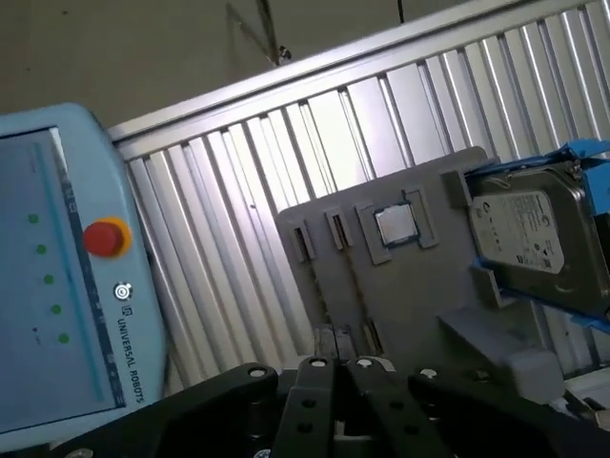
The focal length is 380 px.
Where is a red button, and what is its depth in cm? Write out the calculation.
Pixel: (102, 238)
Endpoints: (103, 221), (103, 256)
Apparent span = 256 − 221 = 35 px
Real span ≈ 2.9 cm
Distance = focal length × real span ÷ apparent span = 380 × 2.9 ÷ 35 = 31.5 cm
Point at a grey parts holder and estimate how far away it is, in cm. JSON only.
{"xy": [367, 285], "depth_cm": 35.9}
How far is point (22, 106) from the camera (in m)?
1.158
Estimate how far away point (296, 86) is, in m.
0.355
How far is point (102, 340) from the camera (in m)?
0.340
